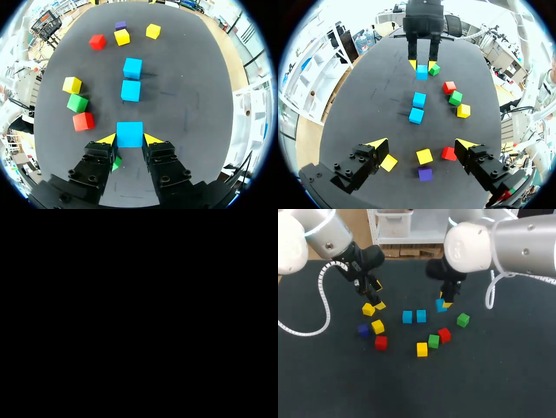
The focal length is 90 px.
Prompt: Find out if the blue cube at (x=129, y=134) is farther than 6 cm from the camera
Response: Yes

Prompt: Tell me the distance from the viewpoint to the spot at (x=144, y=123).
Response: 16.8 cm

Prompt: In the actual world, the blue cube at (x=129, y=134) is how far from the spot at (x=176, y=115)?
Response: 11.1 cm

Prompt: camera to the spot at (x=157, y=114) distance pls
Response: 17.0 cm

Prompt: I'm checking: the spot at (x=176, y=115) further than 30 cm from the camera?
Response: No

